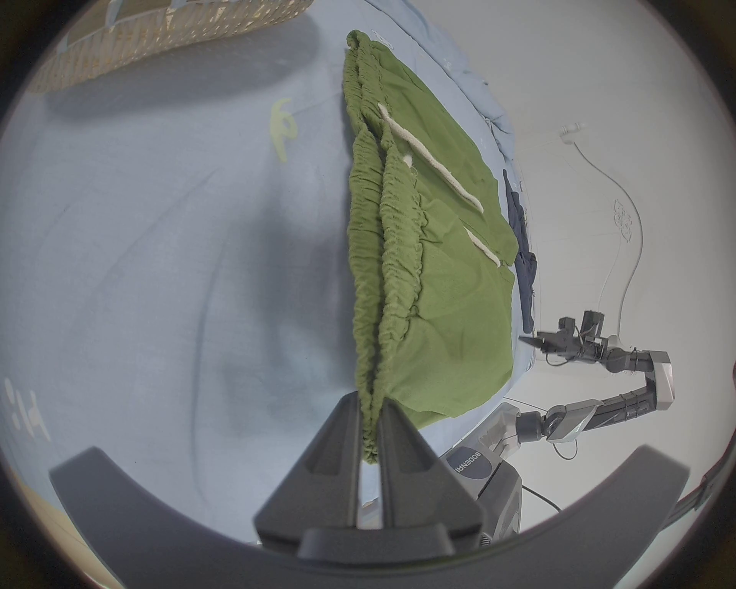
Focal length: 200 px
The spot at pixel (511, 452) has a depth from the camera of 35.3 centimetres.
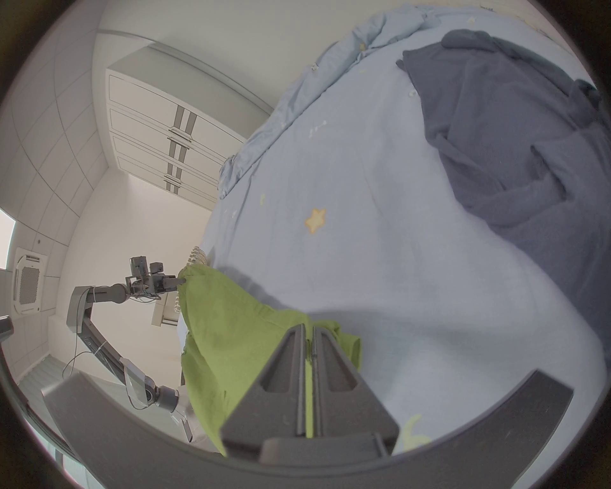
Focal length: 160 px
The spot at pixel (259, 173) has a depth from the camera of 50.3 centimetres.
